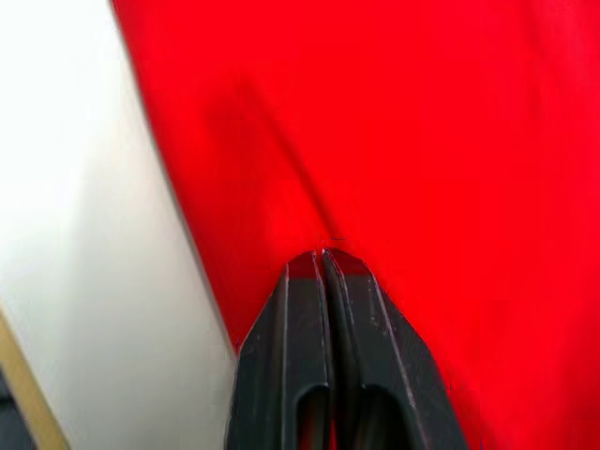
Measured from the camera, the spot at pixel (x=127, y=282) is 10 cm away.
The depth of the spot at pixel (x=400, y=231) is 10 cm.
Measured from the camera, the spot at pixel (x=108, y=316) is 9 cm away.
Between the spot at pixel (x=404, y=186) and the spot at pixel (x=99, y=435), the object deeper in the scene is the spot at pixel (x=404, y=186).
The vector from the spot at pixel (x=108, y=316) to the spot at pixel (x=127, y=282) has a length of 1 cm.
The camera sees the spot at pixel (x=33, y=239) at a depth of 10 cm.
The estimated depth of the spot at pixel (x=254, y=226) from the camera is 10 cm.
